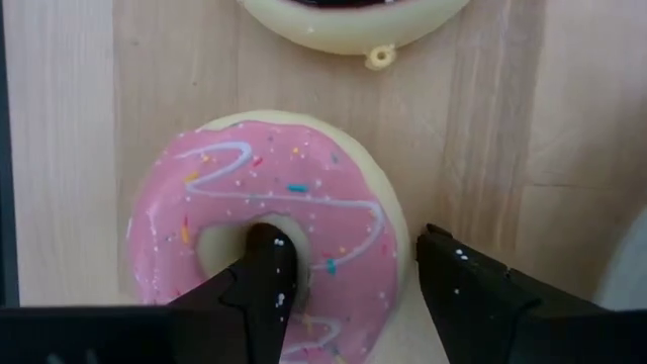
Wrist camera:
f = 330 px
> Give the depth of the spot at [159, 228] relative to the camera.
That's 86 millimeters.
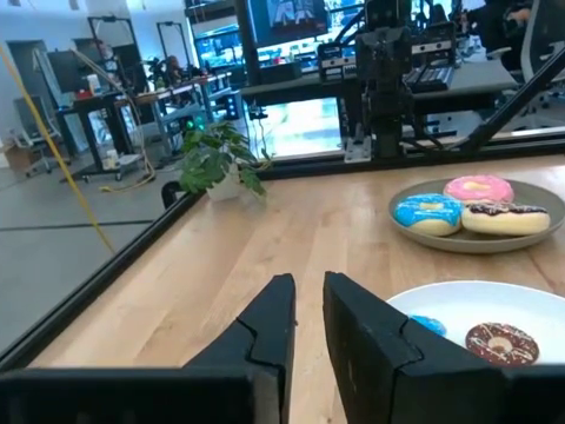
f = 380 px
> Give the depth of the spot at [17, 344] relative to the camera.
That's 369 millimeters.
